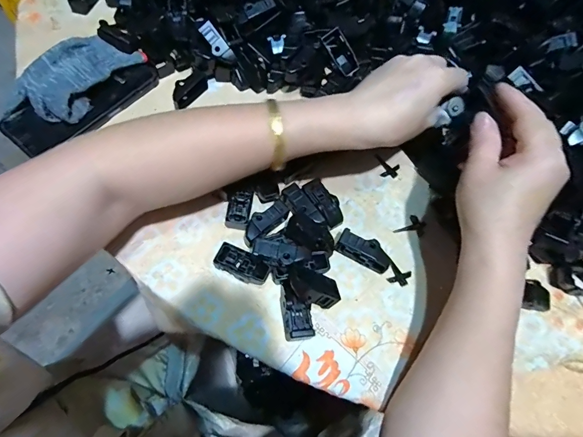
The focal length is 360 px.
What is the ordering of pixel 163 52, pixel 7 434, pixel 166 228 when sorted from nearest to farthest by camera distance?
pixel 7 434
pixel 166 228
pixel 163 52

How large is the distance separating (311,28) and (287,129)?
0.659 ft

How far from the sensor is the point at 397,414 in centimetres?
26.8

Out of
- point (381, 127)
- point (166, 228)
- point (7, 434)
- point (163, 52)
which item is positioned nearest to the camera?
point (7, 434)

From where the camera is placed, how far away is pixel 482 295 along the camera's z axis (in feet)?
0.841

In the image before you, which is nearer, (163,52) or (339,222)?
(339,222)

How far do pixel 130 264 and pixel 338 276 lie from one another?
190 millimetres

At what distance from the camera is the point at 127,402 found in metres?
0.371

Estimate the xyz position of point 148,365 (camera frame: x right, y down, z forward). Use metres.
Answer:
(-0.209, 0.215, 0.503)

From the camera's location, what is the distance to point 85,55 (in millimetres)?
365

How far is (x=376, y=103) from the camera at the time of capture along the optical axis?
11.31 inches

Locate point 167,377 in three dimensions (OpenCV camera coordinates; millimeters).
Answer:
(-192, 245, 531)

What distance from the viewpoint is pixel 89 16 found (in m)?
0.459

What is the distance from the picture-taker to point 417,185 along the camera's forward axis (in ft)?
1.249

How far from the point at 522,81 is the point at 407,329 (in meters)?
0.269

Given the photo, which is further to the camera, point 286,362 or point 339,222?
point 339,222

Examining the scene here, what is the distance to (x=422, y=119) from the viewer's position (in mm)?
304

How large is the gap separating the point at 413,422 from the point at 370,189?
209 mm

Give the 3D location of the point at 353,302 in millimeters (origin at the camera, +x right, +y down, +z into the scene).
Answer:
(54, 75, 321)

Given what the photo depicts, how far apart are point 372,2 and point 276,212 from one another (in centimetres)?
28.5

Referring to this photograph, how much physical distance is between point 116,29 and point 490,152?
1.357 feet

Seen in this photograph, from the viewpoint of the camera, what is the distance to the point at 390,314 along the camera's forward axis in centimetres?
32.1

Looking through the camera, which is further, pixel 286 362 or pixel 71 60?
pixel 71 60
